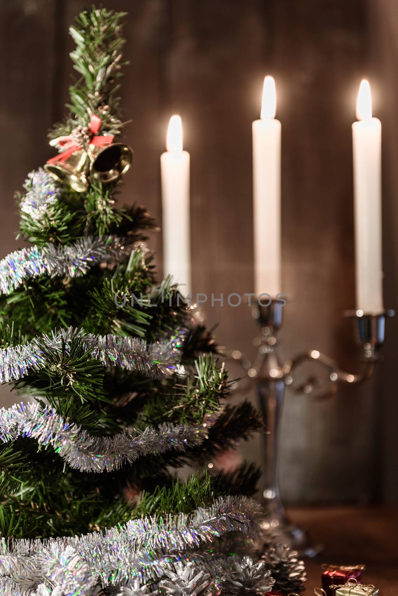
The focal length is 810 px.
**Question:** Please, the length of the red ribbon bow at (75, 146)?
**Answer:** 1.8 inches

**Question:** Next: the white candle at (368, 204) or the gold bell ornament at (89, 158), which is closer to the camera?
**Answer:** the gold bell ornament

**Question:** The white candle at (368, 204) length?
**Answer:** 6.9 inches

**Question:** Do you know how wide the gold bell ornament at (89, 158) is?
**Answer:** 2.3 inches

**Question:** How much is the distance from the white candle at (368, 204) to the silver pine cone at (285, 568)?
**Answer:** 10.7 inches

